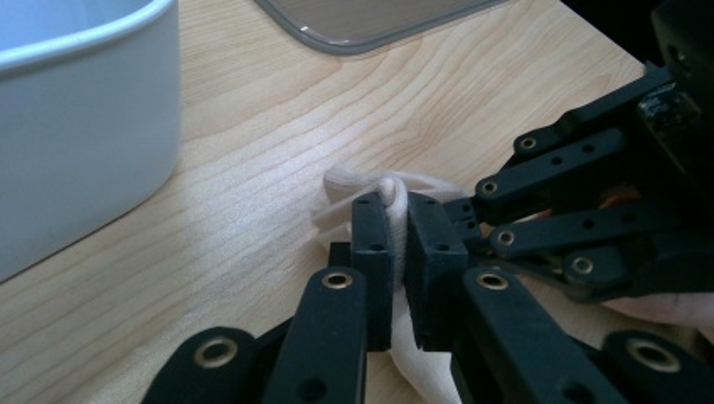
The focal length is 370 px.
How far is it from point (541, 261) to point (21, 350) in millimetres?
159

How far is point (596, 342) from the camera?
0.175 meters

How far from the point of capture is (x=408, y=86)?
0.755 feet

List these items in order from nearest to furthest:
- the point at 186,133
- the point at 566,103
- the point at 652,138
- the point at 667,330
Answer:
the point at 652,138 < the point at 186,133 < the point at 667,330 < the point at 566,103

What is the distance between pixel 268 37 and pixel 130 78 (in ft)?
0.462

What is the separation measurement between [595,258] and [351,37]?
0.190 m

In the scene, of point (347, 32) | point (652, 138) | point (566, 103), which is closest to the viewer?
point (652, 138)

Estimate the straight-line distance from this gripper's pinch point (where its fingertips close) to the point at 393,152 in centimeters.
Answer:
8.9

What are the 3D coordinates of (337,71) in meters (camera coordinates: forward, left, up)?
(0.215, 0.012, 0.077)

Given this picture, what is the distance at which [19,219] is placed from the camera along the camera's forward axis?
0.308 ft

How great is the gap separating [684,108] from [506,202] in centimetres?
6.0

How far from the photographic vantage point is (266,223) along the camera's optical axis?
0.493ft

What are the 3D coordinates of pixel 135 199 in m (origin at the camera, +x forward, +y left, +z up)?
(0.129, 0.078, 0.001)

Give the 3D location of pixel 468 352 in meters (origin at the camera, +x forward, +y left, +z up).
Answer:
(0.063, -0.019, -0.026)

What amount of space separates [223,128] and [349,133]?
0.205 ft

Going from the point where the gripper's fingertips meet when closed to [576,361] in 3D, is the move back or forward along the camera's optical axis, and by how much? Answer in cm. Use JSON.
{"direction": "back", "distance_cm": 6.7}

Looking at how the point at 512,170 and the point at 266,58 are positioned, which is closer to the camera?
the point at 512,170

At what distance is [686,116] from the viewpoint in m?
0.112

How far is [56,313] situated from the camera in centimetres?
11.1

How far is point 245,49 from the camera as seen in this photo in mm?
199

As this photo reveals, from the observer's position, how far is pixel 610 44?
0.394 meters

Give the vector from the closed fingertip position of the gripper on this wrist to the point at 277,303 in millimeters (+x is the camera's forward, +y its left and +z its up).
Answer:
(21, 39, -30)

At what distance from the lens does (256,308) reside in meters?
0.131

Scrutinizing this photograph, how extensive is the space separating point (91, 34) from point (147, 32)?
0.013 meters

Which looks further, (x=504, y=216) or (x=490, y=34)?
(x=490, y=34)

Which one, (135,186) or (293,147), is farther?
(293,147)

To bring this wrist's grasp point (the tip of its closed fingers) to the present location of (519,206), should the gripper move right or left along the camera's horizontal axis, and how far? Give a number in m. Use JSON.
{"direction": "right", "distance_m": 0.051}
